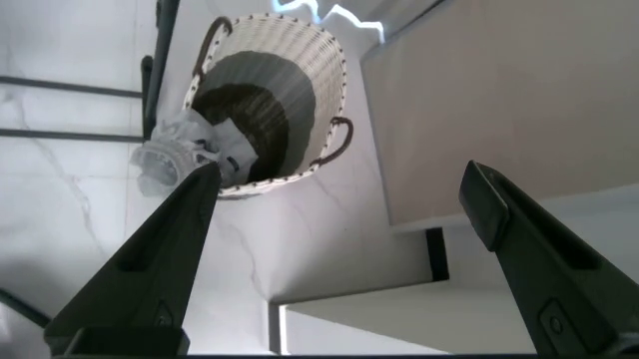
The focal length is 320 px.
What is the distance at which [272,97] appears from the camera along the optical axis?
1039mm

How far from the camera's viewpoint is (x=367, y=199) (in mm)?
1334

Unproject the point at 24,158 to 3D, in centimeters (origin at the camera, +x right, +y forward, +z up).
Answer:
(-74.2, 81.2, 4.9)

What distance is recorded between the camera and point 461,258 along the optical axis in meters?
1.28

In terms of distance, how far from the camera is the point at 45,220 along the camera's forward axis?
0.81 meters

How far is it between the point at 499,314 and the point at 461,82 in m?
0.78

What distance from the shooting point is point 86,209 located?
853 millimetres

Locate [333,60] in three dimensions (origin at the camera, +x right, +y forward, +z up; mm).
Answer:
(45, 857, 311)

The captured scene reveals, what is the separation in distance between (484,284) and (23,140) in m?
1.50

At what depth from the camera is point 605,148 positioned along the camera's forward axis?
82.1cm

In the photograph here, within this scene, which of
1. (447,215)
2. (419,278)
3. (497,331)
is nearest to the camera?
(497,331)

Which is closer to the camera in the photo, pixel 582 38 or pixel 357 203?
pixel 582 38

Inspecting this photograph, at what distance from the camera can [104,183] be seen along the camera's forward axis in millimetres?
887

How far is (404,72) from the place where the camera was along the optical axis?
1325mm

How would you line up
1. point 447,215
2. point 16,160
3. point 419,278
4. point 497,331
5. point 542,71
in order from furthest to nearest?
point 419,278
point 447,215
point 542,71
point 16,160
point 497,331

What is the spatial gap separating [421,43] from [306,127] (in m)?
0.67

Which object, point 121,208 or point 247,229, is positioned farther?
point 247,229

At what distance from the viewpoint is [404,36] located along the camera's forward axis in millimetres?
1329

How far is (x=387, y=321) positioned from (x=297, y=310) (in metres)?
0.30

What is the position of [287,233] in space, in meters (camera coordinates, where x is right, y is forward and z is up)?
(-0.104, 1.122, -0.194)

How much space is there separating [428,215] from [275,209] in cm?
57.3

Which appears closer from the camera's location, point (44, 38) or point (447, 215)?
point (44, 38)

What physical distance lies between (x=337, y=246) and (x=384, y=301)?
0.32 meters
